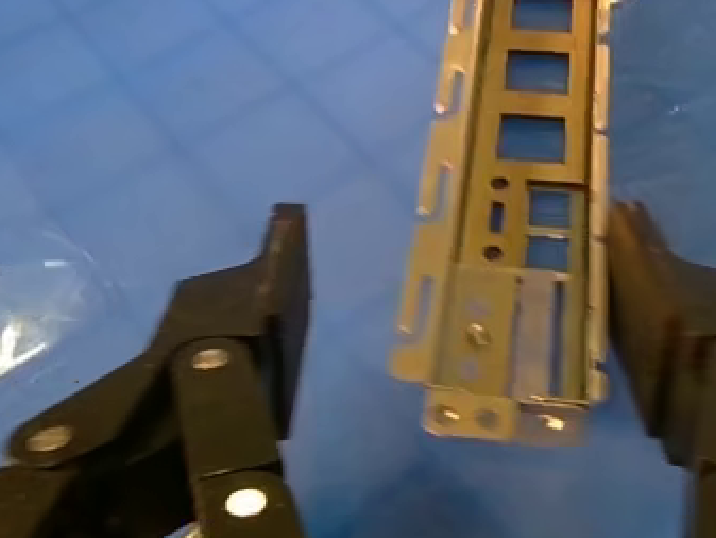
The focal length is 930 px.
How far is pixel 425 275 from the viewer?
160 millimetres

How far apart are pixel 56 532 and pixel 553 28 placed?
0.153m

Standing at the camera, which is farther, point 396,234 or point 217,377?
point 396,234

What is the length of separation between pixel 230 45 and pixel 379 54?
0.126 feet

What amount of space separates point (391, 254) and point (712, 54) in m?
0.094

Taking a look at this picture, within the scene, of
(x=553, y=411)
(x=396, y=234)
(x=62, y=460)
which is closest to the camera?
(x=62, y=460)

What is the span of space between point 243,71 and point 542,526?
13.1cm

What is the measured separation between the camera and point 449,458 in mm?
169

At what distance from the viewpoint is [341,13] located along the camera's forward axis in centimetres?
23.7

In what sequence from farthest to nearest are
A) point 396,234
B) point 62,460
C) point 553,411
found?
point 396,234
point 553,411
point 62,460

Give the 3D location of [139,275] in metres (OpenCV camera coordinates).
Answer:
(-0.046, 0.001, 0.199)

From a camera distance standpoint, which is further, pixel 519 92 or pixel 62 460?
pixel 519 92

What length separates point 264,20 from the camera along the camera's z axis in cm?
23.8

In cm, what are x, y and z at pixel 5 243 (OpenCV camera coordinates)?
(-7.7, -0.6, 20.8)

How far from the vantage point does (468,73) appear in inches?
7.23

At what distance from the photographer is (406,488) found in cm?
16.7

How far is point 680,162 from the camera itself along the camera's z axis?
0.199 metres

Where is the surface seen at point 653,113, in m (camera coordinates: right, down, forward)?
(0.068, -0.036, 0.207)

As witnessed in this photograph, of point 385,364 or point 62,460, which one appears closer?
point 62,460

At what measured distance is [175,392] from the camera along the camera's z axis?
0.116m

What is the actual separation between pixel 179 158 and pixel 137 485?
4.58 inches

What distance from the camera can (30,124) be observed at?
8.93 inches
